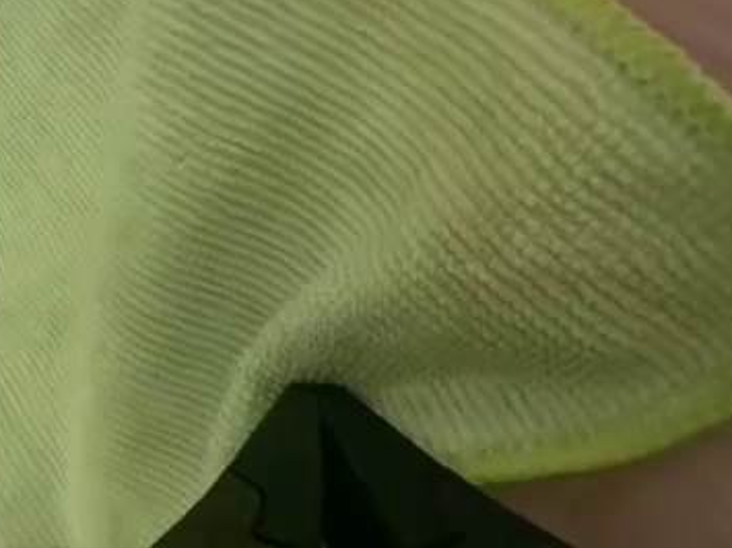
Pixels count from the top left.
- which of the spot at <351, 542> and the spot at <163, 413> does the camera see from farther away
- That would be the spot at <163, 413>.
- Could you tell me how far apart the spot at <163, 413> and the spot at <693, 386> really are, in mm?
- Around 90 mm.
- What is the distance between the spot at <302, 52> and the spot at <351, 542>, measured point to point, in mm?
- It comes to 76 mm.
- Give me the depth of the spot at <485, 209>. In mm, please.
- The depth is 95 mm.
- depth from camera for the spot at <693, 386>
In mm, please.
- Estimated at 90 mm.
